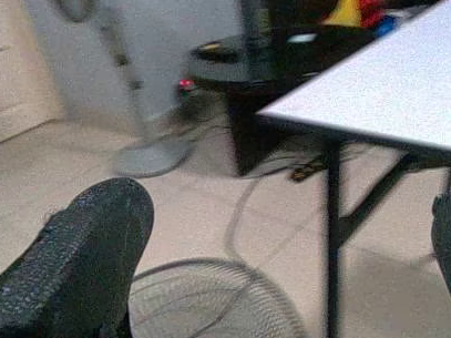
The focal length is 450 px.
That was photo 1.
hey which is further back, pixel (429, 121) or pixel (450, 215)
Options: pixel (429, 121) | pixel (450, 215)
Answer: pixel (429, 121)
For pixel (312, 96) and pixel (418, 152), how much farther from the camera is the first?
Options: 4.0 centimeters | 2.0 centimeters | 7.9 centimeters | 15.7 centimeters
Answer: 15.7 centimeters
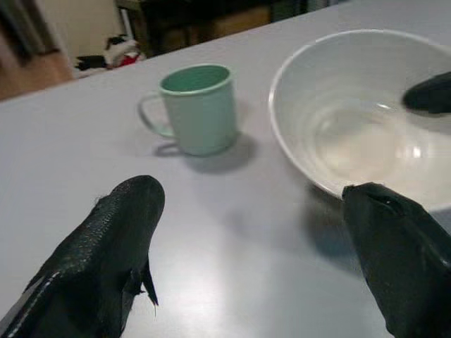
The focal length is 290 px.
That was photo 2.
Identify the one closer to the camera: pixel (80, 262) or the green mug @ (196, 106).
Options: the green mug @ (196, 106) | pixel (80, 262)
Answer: pixel (80, 262)
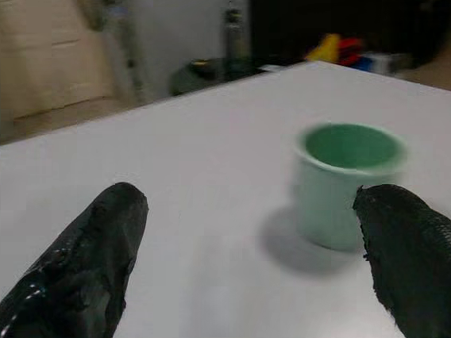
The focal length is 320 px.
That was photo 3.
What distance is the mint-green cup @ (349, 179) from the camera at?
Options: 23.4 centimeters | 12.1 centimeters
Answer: 23.4 centimeters
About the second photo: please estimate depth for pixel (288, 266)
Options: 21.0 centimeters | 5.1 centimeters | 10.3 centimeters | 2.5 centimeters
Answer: 21.0 centimeters
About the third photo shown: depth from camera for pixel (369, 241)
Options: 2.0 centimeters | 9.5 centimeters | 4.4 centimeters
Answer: 9.5 centimeters
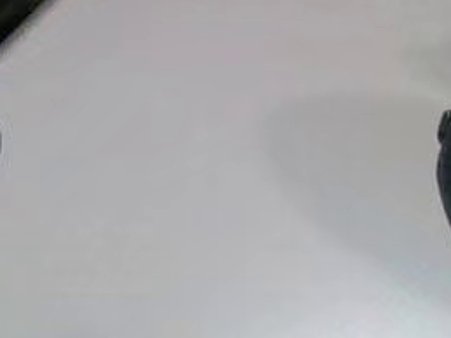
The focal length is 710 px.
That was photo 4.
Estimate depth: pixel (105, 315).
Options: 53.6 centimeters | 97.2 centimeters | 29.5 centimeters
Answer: 29.5 centimeters
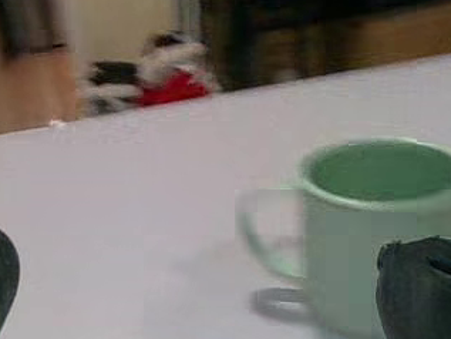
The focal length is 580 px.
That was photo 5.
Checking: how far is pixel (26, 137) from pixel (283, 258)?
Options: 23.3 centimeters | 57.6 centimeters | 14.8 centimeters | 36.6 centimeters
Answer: 36.6 centimeters
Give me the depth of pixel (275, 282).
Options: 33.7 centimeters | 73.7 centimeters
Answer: 33.7 centimeters
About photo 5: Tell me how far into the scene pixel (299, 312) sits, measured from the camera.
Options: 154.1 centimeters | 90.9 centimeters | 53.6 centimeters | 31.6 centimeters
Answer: 31.6 centimeters
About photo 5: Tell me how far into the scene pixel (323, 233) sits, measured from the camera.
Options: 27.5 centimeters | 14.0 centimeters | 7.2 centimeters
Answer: 27.5 centimeters
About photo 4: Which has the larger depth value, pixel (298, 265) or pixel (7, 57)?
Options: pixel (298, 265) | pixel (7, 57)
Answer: pixel (7, 57)
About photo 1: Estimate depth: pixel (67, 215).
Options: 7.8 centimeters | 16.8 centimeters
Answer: 7.8 centimeters
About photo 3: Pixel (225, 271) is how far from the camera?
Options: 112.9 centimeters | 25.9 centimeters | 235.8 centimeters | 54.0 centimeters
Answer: 25.9 centimeters
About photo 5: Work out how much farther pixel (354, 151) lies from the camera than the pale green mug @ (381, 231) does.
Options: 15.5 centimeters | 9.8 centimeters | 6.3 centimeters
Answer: 6.3 centimeters
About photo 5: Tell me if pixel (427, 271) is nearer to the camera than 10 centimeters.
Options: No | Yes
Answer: Yes
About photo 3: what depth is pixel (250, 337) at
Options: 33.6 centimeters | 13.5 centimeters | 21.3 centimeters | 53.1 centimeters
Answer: 21.3 centimeters
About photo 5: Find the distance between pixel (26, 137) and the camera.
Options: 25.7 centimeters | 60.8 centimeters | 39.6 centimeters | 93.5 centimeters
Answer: 60.8 centimeters
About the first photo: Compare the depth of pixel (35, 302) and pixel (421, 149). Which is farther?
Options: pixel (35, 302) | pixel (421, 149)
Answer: pixel (421, 149)
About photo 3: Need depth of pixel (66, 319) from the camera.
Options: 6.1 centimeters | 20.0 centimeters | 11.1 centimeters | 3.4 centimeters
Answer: 6.1 centimeters
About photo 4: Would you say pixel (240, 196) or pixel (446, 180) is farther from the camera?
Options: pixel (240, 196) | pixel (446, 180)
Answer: pixel (240, 196)
